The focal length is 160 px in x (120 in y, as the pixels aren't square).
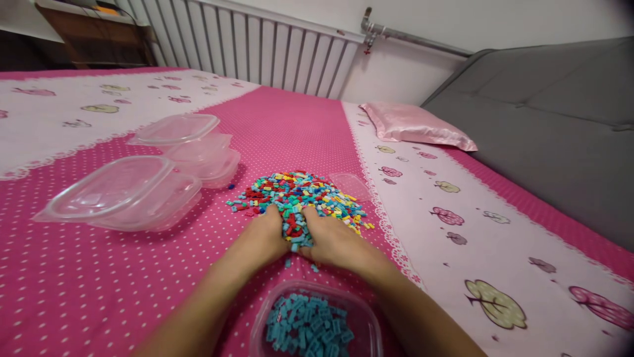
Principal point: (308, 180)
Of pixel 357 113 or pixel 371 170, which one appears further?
pixel 357 113

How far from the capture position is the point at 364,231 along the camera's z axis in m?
0.317

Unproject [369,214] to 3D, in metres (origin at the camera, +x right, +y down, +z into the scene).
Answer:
(0.137, 0.101, 0.352)

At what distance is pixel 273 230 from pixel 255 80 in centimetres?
174.3

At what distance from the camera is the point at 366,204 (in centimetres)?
37.3

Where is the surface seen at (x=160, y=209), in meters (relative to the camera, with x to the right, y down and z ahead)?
(-0.242, 0.063, 0.254)

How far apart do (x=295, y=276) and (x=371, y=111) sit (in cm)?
132.2

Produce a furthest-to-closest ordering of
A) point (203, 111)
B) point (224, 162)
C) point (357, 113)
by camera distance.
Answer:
point (357, 113), point (203, 111), point (224, 162)

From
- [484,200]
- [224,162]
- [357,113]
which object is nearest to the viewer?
[224,162]

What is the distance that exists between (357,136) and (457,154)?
0.521 m

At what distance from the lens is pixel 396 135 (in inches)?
31.19

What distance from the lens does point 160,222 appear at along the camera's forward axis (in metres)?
0.255

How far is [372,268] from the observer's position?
0.159m

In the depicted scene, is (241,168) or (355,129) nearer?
(241,168)

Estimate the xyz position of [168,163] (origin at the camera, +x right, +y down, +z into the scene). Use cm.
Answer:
(-19.7, -3.1, 21.8)

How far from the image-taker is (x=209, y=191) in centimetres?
32.0

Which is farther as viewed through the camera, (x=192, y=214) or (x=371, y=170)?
(x=371, y=170)

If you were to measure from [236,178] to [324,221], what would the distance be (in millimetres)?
250

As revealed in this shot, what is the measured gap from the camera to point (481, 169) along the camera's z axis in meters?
0.679

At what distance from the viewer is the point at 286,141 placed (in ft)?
1.860

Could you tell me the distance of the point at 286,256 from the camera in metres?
0.243

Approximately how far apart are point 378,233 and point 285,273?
0.198 metres

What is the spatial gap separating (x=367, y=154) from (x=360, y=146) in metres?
0.079
